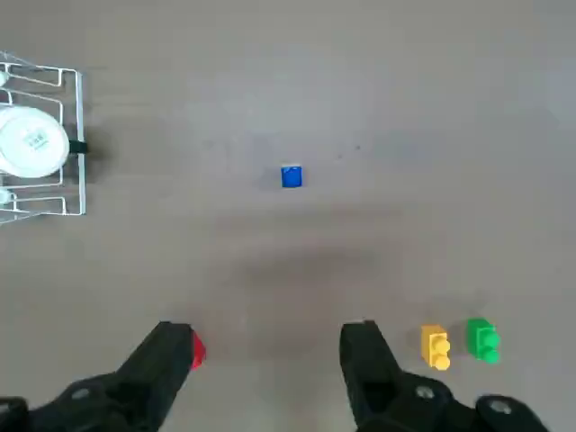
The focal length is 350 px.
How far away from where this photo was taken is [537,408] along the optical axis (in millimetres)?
679

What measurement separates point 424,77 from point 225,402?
0.672 m

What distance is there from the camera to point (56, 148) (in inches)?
17.56

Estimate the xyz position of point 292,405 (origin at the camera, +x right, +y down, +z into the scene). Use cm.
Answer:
(0.2, 35.1, 65.4)

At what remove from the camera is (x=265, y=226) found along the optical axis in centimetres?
59.4

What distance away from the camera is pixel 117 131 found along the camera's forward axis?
22.05 inches

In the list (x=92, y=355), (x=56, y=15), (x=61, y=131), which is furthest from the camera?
(x=92, y=355)

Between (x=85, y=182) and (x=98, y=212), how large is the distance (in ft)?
0.177

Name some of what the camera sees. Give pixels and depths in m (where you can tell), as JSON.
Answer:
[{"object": "red wooden cube", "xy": [198, 350]}, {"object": "yellow block", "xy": [436, 348], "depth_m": 0.595}, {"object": "blue wooden cube", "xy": [292, 176], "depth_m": 0.532}]

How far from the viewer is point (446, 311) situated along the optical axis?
0.636m

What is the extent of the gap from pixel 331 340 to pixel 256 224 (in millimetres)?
254

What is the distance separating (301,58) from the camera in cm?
55.2

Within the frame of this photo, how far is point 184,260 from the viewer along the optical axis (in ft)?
1.963

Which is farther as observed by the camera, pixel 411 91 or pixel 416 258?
pixel 416 258

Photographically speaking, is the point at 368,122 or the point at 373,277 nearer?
the point at 368,122

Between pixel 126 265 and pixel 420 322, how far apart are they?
0.534 metres

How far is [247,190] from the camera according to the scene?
0.583m

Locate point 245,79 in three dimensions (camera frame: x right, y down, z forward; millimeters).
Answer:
(-73, -224, 554)
